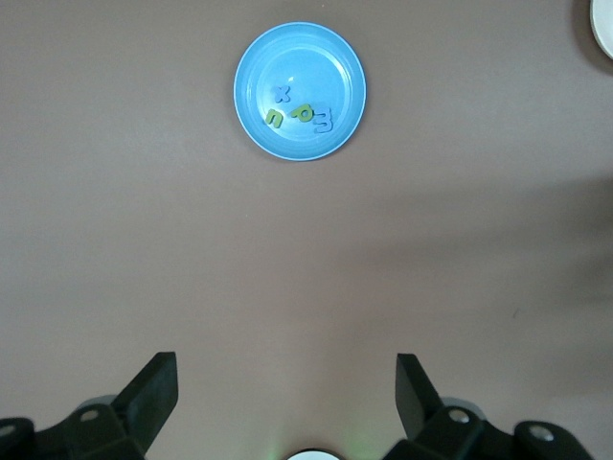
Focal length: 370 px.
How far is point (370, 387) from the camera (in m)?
0.677
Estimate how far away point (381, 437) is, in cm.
69.6
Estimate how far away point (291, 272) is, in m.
0.636
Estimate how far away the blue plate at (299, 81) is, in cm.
53.6
